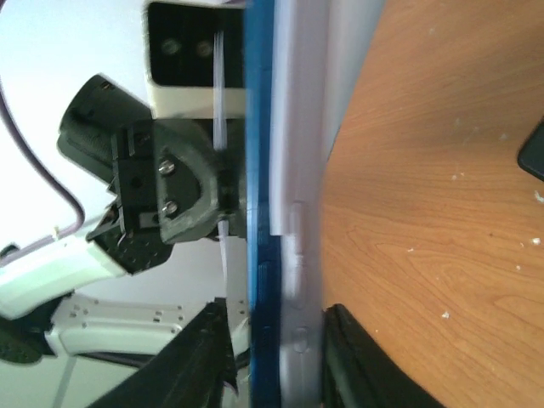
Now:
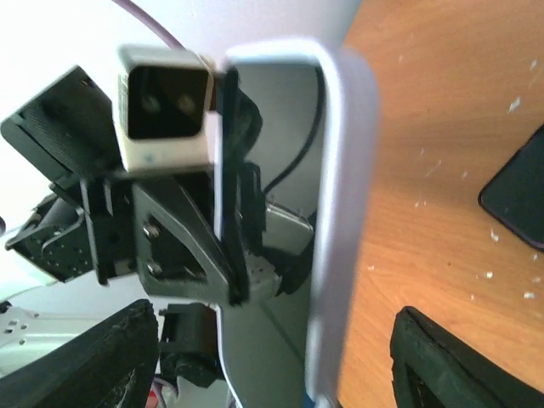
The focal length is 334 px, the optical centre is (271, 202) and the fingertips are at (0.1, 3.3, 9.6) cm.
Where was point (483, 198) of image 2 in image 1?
[522, 159]
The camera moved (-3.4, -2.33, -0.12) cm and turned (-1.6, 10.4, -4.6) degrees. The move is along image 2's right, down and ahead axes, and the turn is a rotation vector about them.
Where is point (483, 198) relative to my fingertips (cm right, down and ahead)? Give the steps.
In image 1: (522, 159)
Lens distortion: small
With the camera's turn undone = (522, 159) rotated by (1.6, -10.4, 4.6) degrees = (441, 171)
Shift in x = 441 - 483 = -42 px
Pixels from centre = 441 - 271 = 170 px
Depth = (focal length · move right - pixels from centre · move ahead) / shift = (334 · (-3.4) - 170 · (-0.12)) / (-42) = (-1135.6 - (-20.4)) / (-42) = -1115.2 / (-42) = 26.6 cm
Right of the camera ≈ 17.0 cm
Down from the camera ≈ -0.3 cm
Offset = (right, down, depth) - fingertips = (17.0, -0.3, 26.6) - (0.1, 3.3, 9.6) = (16.9, -3.6, 17.0) cm
If I closed now, would that point be between the fingertips? no
